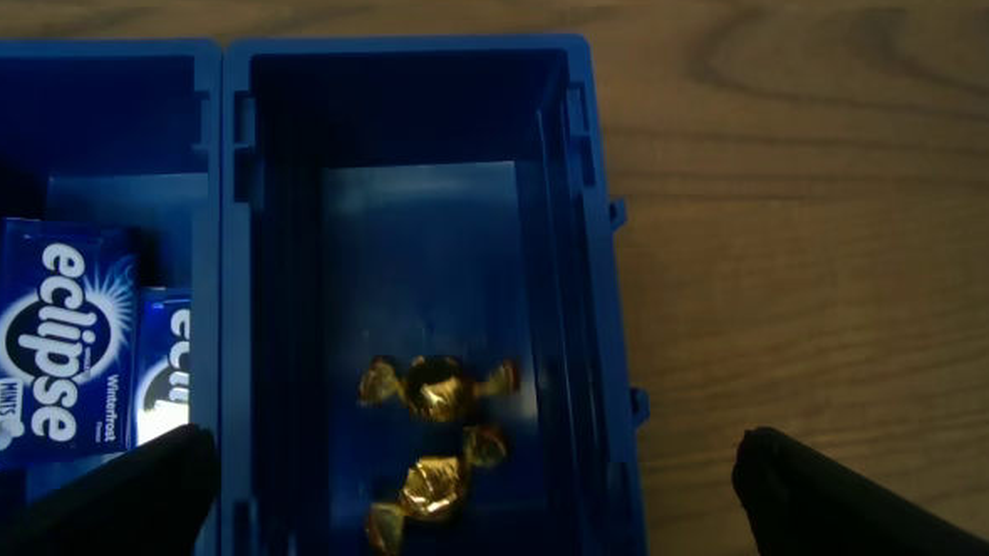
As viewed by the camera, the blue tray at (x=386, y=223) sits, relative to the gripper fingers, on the left.
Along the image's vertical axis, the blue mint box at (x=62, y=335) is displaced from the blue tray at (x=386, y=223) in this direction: down.
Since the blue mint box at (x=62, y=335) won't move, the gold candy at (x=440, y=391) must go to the left in the image to meet it.
